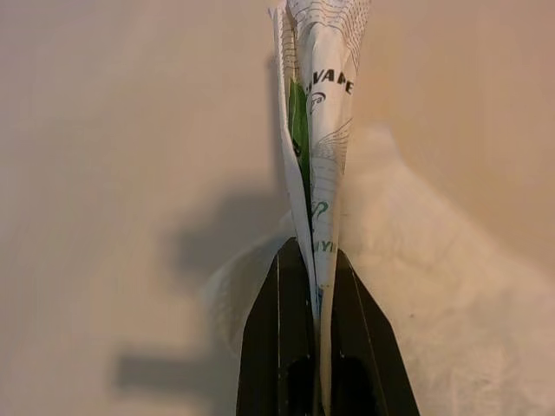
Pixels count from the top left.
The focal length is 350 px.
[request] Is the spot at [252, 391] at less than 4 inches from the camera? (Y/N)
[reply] Y.
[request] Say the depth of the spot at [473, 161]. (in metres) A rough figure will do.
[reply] The spot at [473, 161] sits about 0.12 metres away.
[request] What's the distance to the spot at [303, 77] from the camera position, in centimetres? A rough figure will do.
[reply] It's 11 centimetres away.
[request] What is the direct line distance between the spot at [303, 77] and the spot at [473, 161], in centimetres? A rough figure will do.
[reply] About 6 centimetres, straight-line.
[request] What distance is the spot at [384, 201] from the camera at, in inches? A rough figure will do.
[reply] 5 inches, roughly.
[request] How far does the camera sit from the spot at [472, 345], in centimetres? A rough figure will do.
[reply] Roughly 10 centimetres from the viewpoint.
